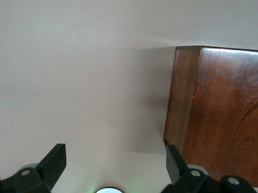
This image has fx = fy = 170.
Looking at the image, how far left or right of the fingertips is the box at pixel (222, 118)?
About 23.4 centimetres to the right.
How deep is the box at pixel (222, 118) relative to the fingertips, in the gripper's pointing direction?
Something like 23.3 centimetres.
